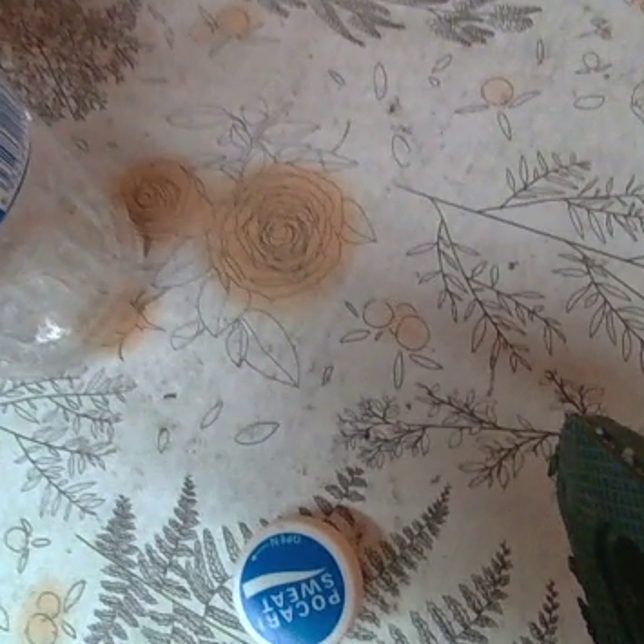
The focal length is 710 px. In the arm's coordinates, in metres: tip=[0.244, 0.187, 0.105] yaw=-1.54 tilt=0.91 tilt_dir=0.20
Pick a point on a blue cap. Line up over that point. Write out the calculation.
Blue cap: at (300, 590)
Going straight down, the gripper lands at: (327, 492)
Error right in the image ≈ -0.007 m
Error up in the image ≈ -0.022 m
Image right, in the arm's axes = (cos(yaw), sin(yaw)) = (cos(-1.54), sin(-1.54)) = (0.031, -1.000)
Image up, in the arm's axes = (-sin(yaw), cos(yaw)) = (1.000, 0.031)
Move = error right * image right + error up * image up = -0.007 * (0.031, -1.000) + (-0.022) * (1.000, 0.031) = (-0.022, 0.006) m
Goal = tip + move = (0.244, 0.187) + (-0.022, 0.006) = (0.222, 0.193) m
Length of the move = sqrt((-0.022)^2 + 0.006^2) = 0.023 m
Already lined up (within 0.02 m)? 0.023 >= 0.02, so no
